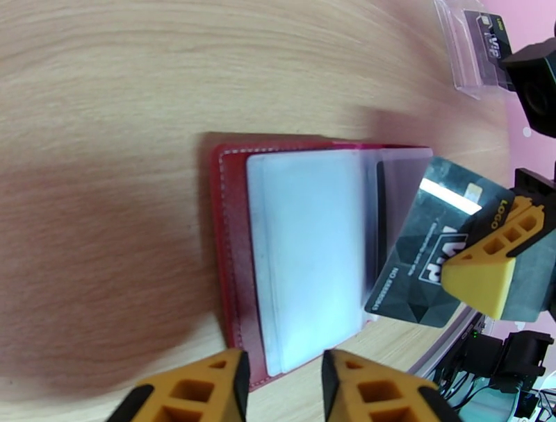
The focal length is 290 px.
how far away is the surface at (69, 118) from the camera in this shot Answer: Maybe 6.8 cm.
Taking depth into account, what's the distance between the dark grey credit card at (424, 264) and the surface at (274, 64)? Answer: My estimate is 11.4 cm.
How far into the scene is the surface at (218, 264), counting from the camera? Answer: Around 10.3 cm.
